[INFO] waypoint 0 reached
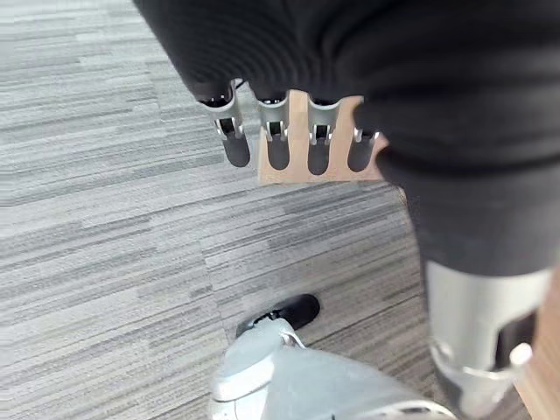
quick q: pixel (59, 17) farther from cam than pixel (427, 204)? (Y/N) Y
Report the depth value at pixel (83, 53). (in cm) That's 71.6 centimeters.
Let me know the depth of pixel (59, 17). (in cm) Roughly 75.0 centimeters.
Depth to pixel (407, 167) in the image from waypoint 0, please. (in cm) Around 6.2 centimeters.
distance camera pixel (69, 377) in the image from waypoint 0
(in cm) It's 45.9 centimeters away.
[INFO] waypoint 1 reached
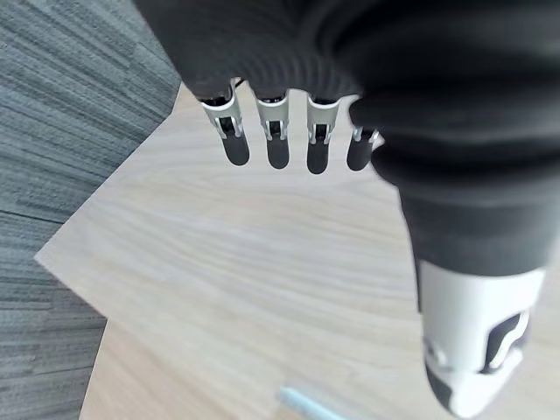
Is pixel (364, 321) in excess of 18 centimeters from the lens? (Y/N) Y
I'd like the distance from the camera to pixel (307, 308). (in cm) The camera is 28.3 centimeters from pixel (307, 308).
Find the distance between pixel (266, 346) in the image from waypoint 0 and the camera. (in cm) 28.0 centimeters, roughly.
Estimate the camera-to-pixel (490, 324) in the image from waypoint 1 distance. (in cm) Maybe 6.6 centimeters.
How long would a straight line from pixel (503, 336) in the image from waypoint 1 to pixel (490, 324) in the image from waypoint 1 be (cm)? Just about 0.5 centimeters.
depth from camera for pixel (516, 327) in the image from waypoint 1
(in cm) Roughly 6.7 centimeters.
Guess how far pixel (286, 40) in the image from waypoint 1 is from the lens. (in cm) Pixel (286, 40) in the image from waypoint 1 sits about 6.2 centimeters away.
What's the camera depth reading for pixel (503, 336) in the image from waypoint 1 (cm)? Somewhere near 6.7 centimeters.
